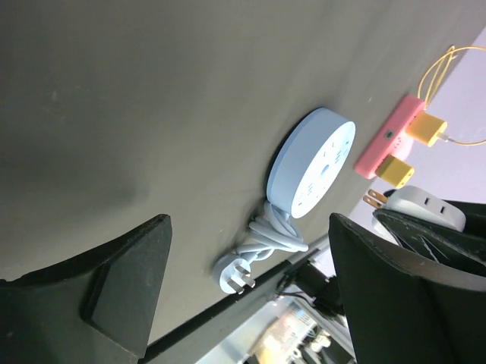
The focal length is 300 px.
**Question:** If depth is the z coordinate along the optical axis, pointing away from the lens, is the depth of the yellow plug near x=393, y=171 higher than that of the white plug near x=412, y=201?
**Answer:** yes

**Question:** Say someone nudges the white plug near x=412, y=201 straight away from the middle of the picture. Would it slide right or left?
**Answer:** right

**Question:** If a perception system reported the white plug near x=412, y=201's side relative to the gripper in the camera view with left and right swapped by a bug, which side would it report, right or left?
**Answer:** left

